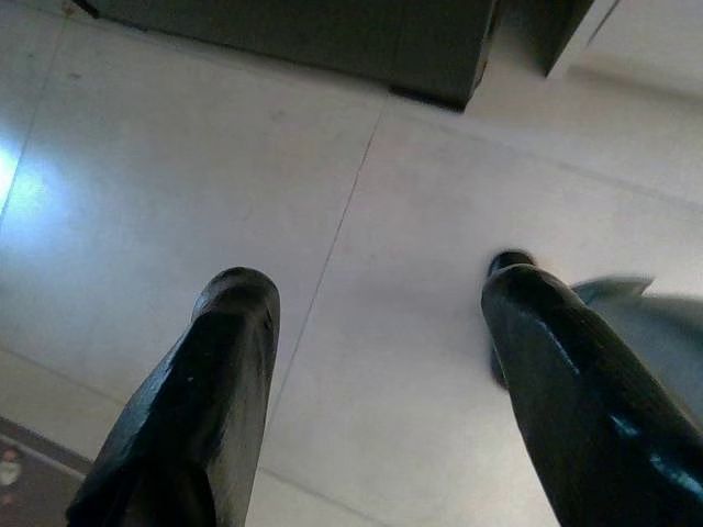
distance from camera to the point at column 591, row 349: 2.6 inches
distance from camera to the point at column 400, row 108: 25.1 inches
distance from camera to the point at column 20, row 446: 28.5 inches
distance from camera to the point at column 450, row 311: 24.7 inches
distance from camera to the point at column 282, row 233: 26.2 inches
